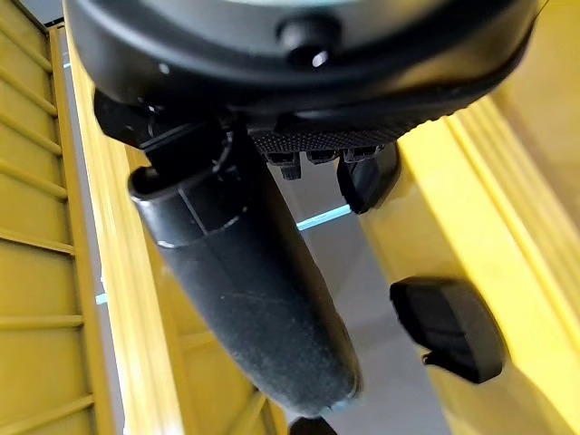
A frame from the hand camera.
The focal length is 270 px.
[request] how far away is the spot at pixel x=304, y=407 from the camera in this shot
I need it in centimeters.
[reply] 8.1 cm
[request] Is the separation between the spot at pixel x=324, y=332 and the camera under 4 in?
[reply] Yep
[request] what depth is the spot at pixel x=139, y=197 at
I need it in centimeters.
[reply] 5.4 cm
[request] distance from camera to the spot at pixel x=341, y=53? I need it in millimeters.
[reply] 46 mm
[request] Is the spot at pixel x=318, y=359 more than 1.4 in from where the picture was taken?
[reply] Yep
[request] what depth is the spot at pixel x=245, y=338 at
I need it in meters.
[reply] 0.068 m
